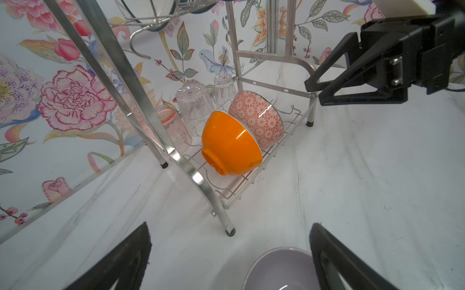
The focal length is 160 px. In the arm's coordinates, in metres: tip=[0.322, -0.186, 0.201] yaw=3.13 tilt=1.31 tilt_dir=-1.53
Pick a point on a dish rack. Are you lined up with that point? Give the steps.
Dish rack: pixel (198, 178)
Going straight down, the gripper lands at: (249, 281)
Offset right in the picture ≈ -0.045 m
Offset up in the picture ≈ 0.080 m
Picture right, in the arm's axes = (cos(yaw), sin(yaw)) = (cos(3.13), sin(3.13)) = (-1.000, 0.012)
Picture up, in the arm's axes = (-sin(yaw), cos(yaw)) = (-0.012, -1.000)
Move = offset right × picture right + offset up × picture up = -0.045 × (-1.000, 0.012) + 0.080 × (-0.012, -1.000) = (0.044, -0.081) m
Target = tip + move = (0.322, -0.186) + (0.044, -0.081) = (0.366, -0.267) m
Length of the move = √(0.044² + (-0.081)²) = 0.092 m
Lined up (within 0.02 m)? 0.092 ≥ 0.02, so no
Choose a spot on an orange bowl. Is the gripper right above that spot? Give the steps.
Orange bowl: pixel (231, 145)
Going straight down, the gripper lands at: (249, 281)
Offset right in the picture ≈ -0.007 m
Offset up in the picture ≈ 0.135 m
Picture right, in the arm's axes = (cos(yaw), sin(yaw)) = (cos(3.13), sin(3.13)) = (-1.000, 0.012)
Picture up, in the arm's axes = (-sin(yaw), cos(yaw)) = (-0.012, -1.000)
Move = offset right × picture right + offset up × picture up = -0.007 × (-1.000, 0.012) + 0.135 × (-0.012, -1.000) = (0.005, -0.135) m
Target = tip + move = (0.322, -0.186) + (0.005, -0.135) = (0.327, -0.321) m
Length of the move = √(0.005² + (-0.135)²) = 0.135 m
Lined up (within 0.02 m)? 0.135 ≥ 0.02, so no
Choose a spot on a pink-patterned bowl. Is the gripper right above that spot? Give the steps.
Pink-patterned bowl: pixel (259, 118)
Going straight down, the gripper lands at: (249, 281)
Offset right in the picture ≈ 0.040 m
Offset up in the picture ≈ 0.181 m
Picture right, in the arm's axes = (cos(yaw), sin(yaw)) = (cos(3.13), sin(3.13)) = (-1.000, 0.012)
Picture up, in the arm's axes = (-sin(yaw), cos(yaw)) = (-0.012, -1.000)
Move = offset right × picture right + offset up × picture up = 0.040 × (-1.000, 0.012) + 0.181 × (-0.012, -1.000) = (-0.042, -0.181) m
Target = tip + move = (0.322, -0.186) + (-0.042, -0.181) = (0.280, -0.367) m
Length of the move = √((-0.042)² + (-0.181)²) = 0.186 m
Lined up (within 0.02 m)? 0.186 ≥ 0.02, so no
